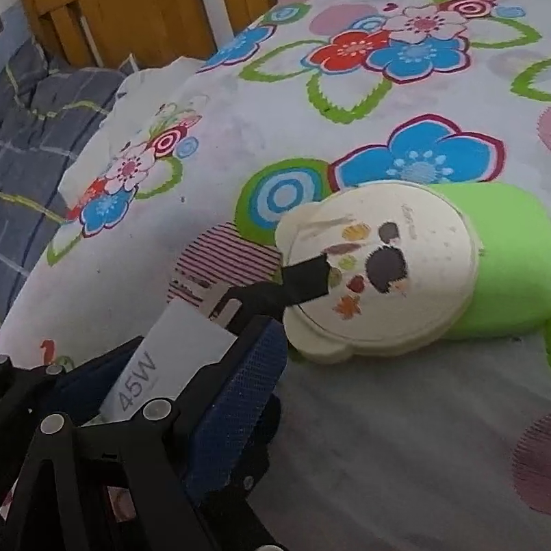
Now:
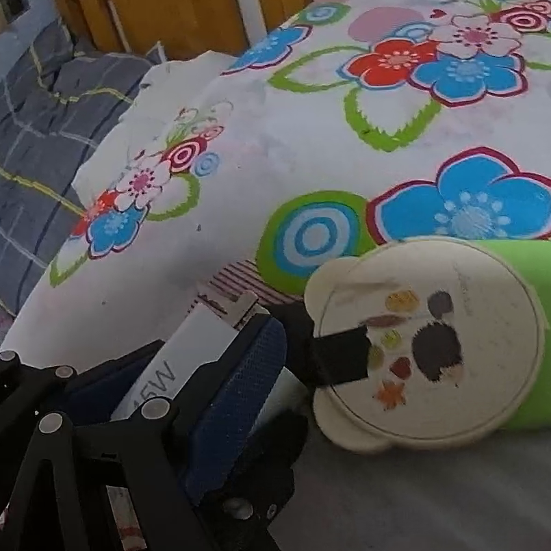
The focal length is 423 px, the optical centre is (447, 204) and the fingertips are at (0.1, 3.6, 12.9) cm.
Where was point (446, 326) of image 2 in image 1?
[394, 248]
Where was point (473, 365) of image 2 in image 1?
[418, 278]
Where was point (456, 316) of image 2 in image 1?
[402, 240]
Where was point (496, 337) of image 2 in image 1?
[437, 254]
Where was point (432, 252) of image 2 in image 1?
[382, 193]
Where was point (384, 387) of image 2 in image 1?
[342, 300]
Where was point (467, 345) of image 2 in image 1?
[412, 262]
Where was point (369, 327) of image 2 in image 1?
[329, 254]
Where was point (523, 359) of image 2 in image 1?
[461, 271]
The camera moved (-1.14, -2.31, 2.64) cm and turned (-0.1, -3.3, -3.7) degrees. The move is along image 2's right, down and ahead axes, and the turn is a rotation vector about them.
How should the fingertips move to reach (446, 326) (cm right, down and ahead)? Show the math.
Match in image 1: (394, 248)
Lens distortion: small
Without the rotation = (394, 248) rotated by (0.1, 3.3, 3.7) degrees = (416, 244)
Parallax in y = 244 - 326 = -82 px
Pixels from centre = 244 - 204 = 40 px
Depth = (focal length · move down - pixels from centre · move ahead) / parallax = (423 · (-2.31) - 40 · 2.64) / (-82) = (-977.13 - 105.6) / (-82) = -1082.73 / (-82) = 13.2 cm
Right of the camera = (x - centre x) · depth / focal length = (446 - 447) · 13.2 / 423 = 0.0 cm
Down from the camera = (y - centre y) · depth / focal length = (326 - 204) · 13.2 / 423 = 3.8 cm
Offset = (right, down, depth) - fingertips = (0.0, 3.8, 13.2) - (0.1, 3.6, 12.9) = (-0.1, 0.2, 0.3) cm
Would the fingertips close on that exact spot? yes
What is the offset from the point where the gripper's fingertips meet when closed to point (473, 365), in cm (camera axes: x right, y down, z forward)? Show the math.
Match in image 1: (418, 278)
Lens distortion: too large to triangulate
Estimated depth ≈ 12.0 cm
Right of the camera ≈ 0.8 cm
Down from the camera ≈ 4.8 cm
Offset = (right, down, depth) - fingertips = (0.8, 4.8, 12.0) - (0.1, 3.6, 12.9) = (0.7, 1.2, -0.9) cm
Would the fingertips close on that exact spot? yes
